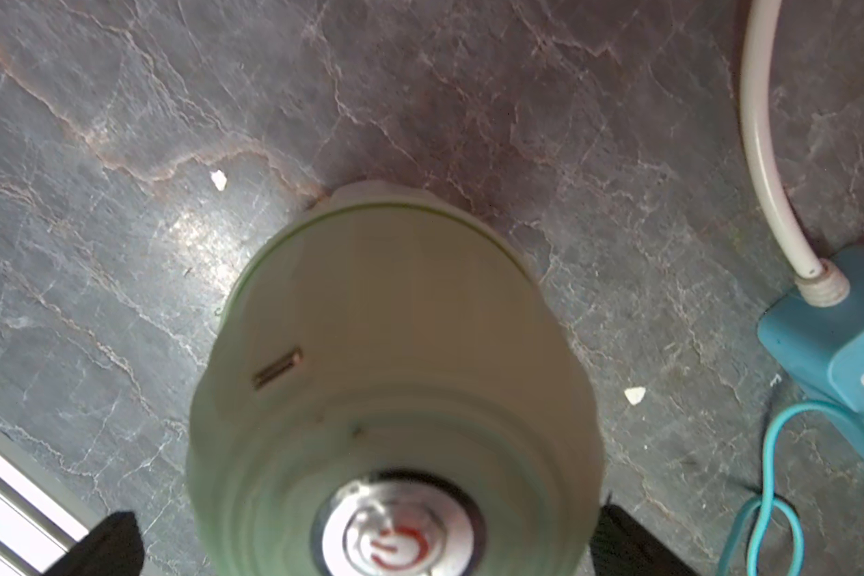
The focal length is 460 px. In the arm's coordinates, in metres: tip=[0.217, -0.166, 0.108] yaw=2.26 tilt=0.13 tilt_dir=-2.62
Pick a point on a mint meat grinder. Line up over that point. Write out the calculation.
Mint meat grinder: at (388, 361)
Going straight down, the gripper lands at: (364, 532)
Error right in the image ~ 0.004 m
Error up in the image ~ 0.044 m
Image right, in the arm's axes = (cos(yaw), sin(yaw)) = (cos(2.26), sin(2.26)) = (-0.636, 0.772)
Image up, in the arm's axes = (-sin(yaw), cos(yaw)) = (-0.772, -0.636)
Move = error right * image right + error up * image up = 0.004 * (-0.636, 0.772) + 0.044 * (-0.772, -0.636) = (-0.037, -0.025) m
New position = tip + move = (0.217, -0.166) + (-0.037, -0.025) = (0.180, -0.191) m
Distance to move = sqrt((-0.037)**2 + (-0.025)**2) = 0.045 m
Already lined up (within 0.02 m)? 0.045 >= 0.02, so no
